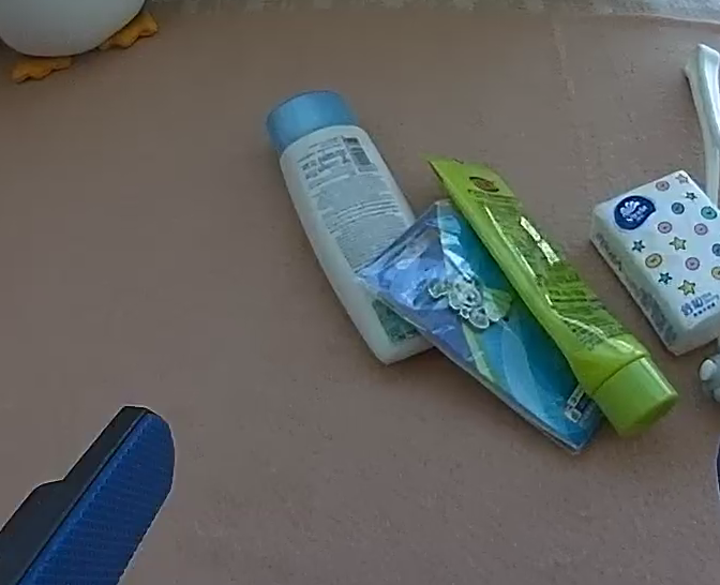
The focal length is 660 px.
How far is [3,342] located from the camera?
0.941 feet

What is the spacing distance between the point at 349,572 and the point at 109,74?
0.332m

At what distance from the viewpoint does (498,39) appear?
38.6 centimetres

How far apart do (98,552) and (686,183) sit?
0.281 meters

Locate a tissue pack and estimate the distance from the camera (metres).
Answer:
[685,256], 0.252 metres

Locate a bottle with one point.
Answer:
(335, 206)

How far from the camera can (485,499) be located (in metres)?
0.237

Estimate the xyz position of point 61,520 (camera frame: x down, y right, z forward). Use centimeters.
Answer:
(3.2, -4.2, 8.2)

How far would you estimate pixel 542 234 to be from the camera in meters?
0.301

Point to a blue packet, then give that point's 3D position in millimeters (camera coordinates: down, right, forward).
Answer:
(476,325), at (13, 45, 255)

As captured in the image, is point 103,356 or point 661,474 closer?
point 661,474

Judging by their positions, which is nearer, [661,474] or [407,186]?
[661,474]

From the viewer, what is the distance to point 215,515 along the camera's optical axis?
0.788ft

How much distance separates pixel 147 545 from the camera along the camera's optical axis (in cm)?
23.4

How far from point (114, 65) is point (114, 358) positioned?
0.217m

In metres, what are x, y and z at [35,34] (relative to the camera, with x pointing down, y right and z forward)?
(-0.158, -0.216, 0.367)

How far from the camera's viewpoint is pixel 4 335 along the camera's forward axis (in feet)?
0.945

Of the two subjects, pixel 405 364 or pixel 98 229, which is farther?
pixel 98 229

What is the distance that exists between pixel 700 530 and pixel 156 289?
25.5 cm

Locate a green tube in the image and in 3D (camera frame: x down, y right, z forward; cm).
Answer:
(551, 293), at (0.1, 7.5, 25.2)

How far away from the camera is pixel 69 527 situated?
81 millimetres
